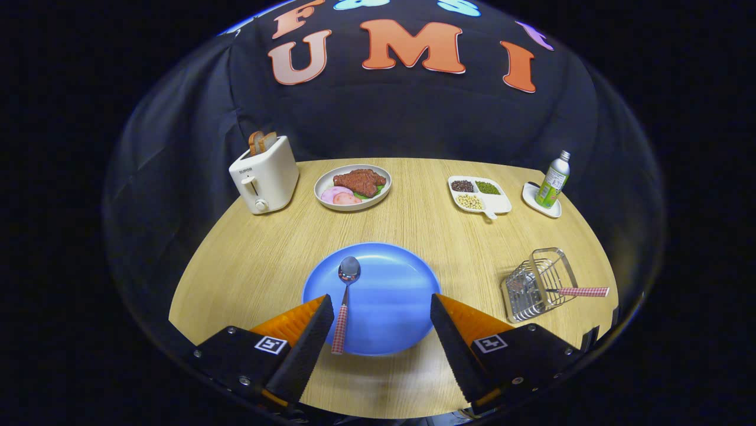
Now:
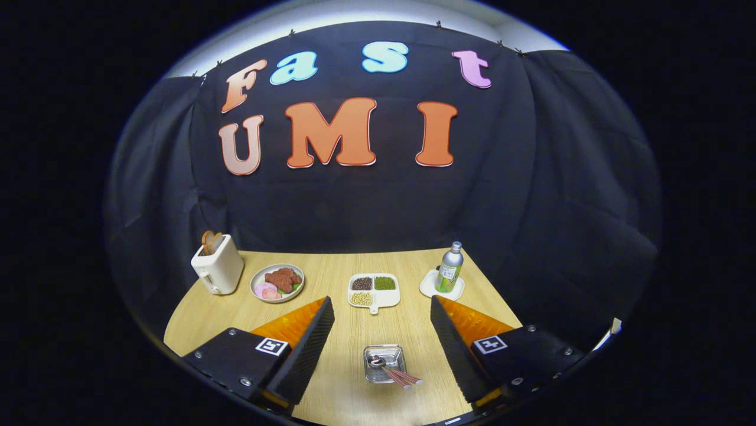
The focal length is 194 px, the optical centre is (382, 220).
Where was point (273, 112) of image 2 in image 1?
[342, 28]
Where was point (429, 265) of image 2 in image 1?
[519, 179]
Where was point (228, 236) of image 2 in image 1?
[283, 137]
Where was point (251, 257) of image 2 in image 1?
[307, 166]
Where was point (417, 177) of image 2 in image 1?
[504, 95]
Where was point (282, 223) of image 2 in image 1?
[347, 131]
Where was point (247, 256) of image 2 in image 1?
[302, 166]
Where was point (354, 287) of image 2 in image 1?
[456, 189]
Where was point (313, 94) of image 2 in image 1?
[390, 17]
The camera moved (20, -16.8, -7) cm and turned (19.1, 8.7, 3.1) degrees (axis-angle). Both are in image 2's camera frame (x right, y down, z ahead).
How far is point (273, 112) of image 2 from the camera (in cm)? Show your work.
Same point in image 1: (342, 28)
Lens distortion: too large to triangulate
Estimated depth ≈ 56.8 cm
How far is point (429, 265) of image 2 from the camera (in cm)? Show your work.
Same point in image 1: (519, 179)
Lens distortion: too large to triangulate
Estimated depth ≈ 67.1 cm
